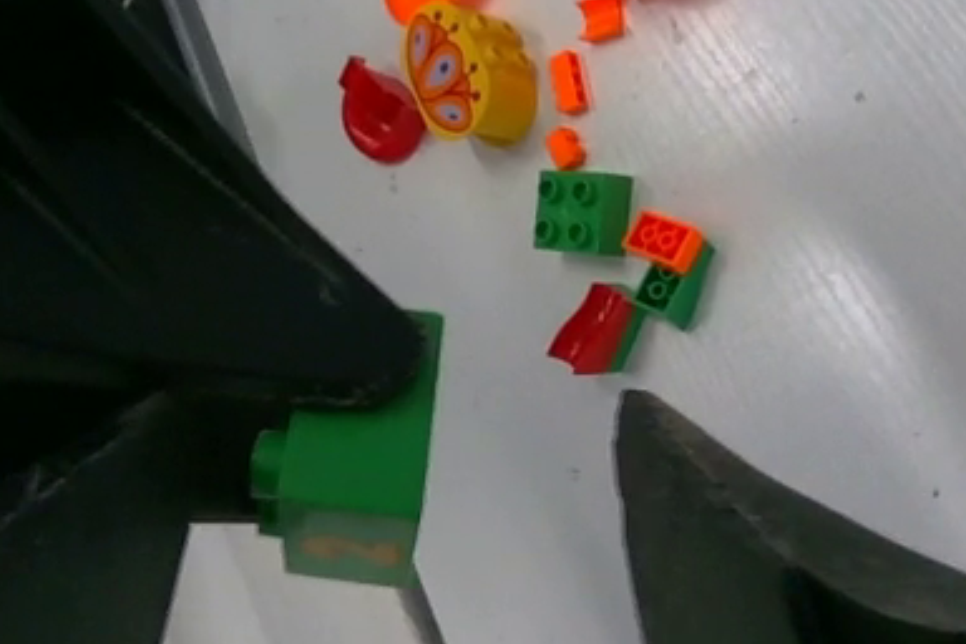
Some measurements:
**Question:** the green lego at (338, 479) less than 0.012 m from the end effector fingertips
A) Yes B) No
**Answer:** B)

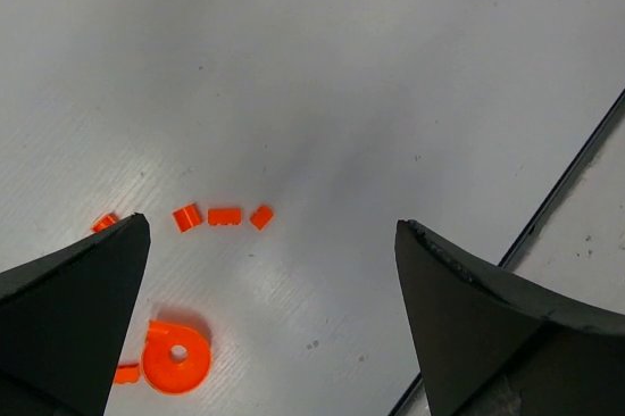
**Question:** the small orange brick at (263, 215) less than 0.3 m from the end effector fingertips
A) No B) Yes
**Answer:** B)

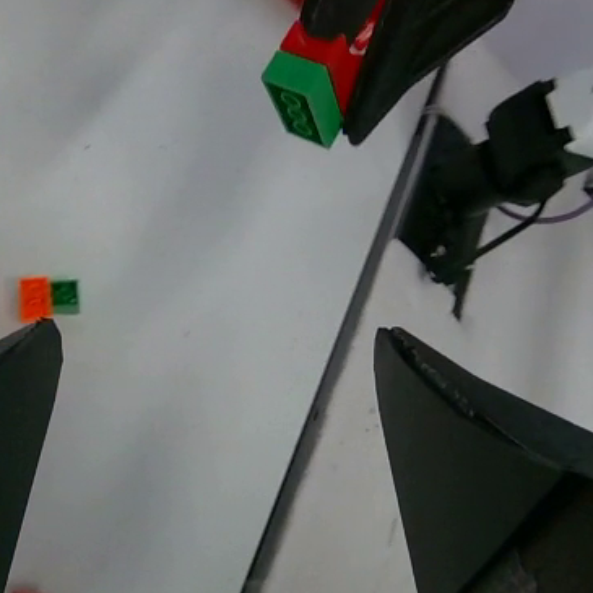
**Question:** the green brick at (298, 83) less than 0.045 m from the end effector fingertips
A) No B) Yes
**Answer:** A)

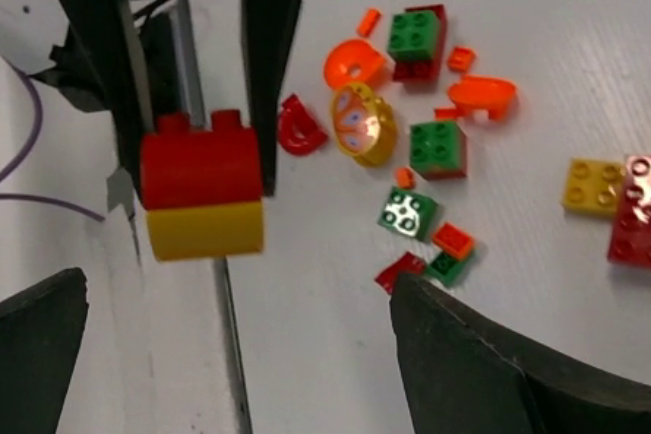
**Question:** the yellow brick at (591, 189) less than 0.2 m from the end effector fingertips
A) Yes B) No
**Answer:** B)

